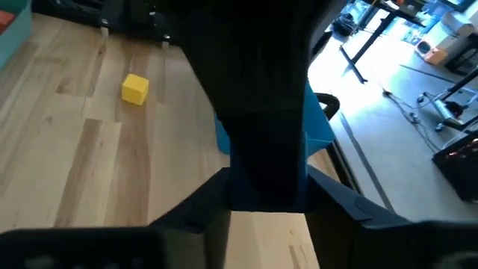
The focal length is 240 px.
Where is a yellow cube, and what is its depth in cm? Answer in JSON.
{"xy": [135, 86], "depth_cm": 35.2}
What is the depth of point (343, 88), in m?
2.548
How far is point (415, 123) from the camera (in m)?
2.687
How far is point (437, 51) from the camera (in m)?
4.180
